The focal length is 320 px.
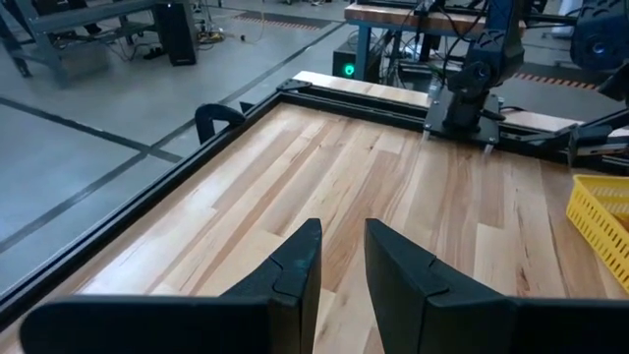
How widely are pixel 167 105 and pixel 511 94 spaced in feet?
9.56

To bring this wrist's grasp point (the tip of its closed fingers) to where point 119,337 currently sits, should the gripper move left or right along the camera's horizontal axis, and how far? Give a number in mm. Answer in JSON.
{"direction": "left", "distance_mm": 32}

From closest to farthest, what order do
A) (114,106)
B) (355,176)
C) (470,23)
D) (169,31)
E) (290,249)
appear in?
1. (290,249)
2. (355,176)
3. (470,23)
4. (114,106)
5. (169,31)

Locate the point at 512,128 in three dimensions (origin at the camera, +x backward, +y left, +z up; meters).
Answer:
(-0.578, -0.359, 0.094)

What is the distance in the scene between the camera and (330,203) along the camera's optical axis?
44.7cm

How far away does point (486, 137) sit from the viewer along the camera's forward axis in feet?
1.79

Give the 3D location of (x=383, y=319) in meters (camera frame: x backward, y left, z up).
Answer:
(-0.082, -0.017, -0.036)

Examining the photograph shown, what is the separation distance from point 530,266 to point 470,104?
288 mm

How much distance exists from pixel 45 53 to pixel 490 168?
3.58 metres

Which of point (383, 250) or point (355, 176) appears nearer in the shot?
point (383, 250)

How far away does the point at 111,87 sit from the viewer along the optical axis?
2878mm

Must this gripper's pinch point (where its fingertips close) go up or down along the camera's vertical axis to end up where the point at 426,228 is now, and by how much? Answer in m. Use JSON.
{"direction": "down", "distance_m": 0.044}

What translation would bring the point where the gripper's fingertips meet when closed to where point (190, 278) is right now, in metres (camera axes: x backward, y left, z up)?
(-0.239, 0.149, -0.090)

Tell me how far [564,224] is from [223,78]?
307.3 centimetres

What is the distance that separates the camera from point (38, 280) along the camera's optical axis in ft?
1.07

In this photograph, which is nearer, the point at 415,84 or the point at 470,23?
the point at 470,23

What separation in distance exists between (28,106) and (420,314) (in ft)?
11.49

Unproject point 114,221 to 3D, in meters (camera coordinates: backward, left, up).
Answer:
(-0.391, 0.250, -0.052)

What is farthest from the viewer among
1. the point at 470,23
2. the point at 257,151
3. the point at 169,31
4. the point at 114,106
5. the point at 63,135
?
the point at 169,31

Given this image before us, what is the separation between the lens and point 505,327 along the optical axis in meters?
0.04

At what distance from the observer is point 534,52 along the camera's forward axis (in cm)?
365.2

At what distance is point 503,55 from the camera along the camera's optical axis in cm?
46.8

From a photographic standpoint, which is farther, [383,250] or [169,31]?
[169,31]

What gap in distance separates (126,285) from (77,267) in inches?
2.64

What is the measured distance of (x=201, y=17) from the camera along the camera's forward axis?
428.6 centimetres

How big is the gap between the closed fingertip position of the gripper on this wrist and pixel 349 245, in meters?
0.29

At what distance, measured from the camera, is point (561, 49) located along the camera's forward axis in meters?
3.75
